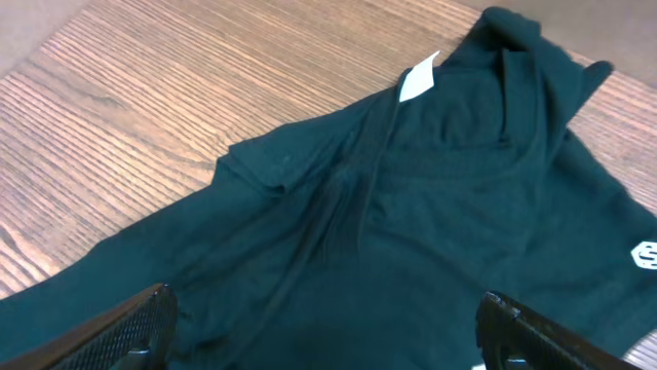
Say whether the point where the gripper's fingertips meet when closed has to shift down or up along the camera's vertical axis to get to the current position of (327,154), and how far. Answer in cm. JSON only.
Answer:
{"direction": "up", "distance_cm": 5.5}

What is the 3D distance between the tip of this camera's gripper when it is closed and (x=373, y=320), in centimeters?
10.0

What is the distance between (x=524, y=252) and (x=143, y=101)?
317 millimetres

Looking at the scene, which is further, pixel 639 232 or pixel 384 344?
pixel 639 232

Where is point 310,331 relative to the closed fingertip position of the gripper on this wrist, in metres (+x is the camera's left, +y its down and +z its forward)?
(0.010, 0.051, 0.098)

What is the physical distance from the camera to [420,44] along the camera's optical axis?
0.30 m

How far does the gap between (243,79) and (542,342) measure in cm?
27.9

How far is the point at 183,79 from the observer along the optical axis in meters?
0.29

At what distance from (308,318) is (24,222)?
227 mm

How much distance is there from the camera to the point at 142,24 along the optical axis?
311 mm

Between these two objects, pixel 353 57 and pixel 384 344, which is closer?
pixel 384 344

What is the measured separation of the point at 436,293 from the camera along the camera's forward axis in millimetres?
192

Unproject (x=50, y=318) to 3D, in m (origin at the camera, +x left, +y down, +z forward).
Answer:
(0.172, 0.082, 0.204)

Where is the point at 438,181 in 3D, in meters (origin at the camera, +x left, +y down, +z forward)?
(-0.070, -0.003, 0.215)

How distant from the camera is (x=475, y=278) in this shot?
0.20 meters

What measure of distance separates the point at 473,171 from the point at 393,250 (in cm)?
7.9

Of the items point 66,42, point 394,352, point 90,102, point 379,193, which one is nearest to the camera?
point 394,352

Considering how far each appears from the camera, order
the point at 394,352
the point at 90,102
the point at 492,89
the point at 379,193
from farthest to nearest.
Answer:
the point at 90,102, the point at 492,89, the point at 379,193, the point at 394,352

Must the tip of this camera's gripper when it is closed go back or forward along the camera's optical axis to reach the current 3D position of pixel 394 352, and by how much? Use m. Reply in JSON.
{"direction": "forward", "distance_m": 0.085}

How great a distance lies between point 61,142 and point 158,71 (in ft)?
0.32

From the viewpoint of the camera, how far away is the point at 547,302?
213mm

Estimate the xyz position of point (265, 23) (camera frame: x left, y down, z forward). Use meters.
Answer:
(0.060, -0.152, 0.310)

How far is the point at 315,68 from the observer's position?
0.29 metres

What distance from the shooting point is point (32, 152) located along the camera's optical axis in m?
0.27

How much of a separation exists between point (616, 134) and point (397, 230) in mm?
212

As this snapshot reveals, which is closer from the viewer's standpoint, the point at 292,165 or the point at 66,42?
the point at 292,165

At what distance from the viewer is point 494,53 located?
25.4 cm
